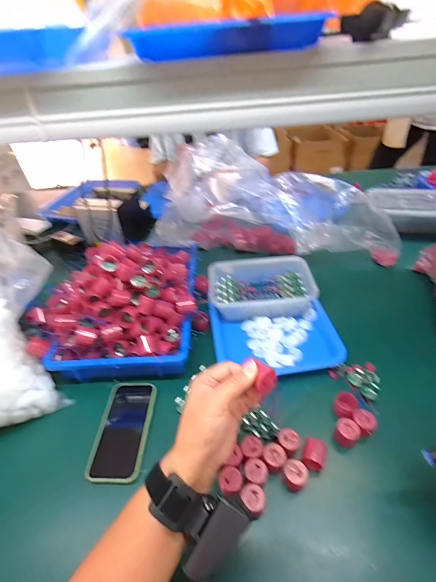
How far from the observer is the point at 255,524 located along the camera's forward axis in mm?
372

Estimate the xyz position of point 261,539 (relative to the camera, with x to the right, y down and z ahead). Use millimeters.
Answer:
(52, 298, 361)

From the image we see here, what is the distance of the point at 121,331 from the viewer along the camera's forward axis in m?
0.50

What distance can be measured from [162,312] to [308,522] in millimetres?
368

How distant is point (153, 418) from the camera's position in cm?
48.6

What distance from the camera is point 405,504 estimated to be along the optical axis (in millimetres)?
375

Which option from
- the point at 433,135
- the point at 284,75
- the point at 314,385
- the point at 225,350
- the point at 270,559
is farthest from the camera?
the point at 433,135

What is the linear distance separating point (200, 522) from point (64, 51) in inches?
21.78

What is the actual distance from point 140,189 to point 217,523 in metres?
1.10

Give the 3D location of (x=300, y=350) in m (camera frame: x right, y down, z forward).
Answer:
(0.155, 0.111, 0.564)

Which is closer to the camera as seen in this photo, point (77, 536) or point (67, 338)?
point (67, 338)

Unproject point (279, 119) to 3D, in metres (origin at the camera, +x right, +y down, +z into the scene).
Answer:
(0.087, -0.244, 0.429)

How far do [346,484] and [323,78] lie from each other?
0.53 metres

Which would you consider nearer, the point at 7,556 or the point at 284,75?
the point at 284,75

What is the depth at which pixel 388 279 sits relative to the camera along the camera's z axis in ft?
2.45

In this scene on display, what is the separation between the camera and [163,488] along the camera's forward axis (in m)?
0.28

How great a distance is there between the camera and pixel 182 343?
0.53 metres

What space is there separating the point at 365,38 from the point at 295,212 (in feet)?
1.51

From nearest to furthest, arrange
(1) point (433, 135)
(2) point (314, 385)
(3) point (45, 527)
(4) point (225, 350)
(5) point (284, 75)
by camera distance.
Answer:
1. (5) point (284, 75)
2. (2) point (314, 385)
3. (4) point (225, 350)
4. (3) point (45, 527)
5. (1) point (433, 135)

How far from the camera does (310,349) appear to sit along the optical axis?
566 mm

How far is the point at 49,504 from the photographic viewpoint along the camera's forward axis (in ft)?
2.14

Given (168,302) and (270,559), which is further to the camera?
(168,302)

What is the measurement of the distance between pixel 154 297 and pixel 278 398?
0.905ft
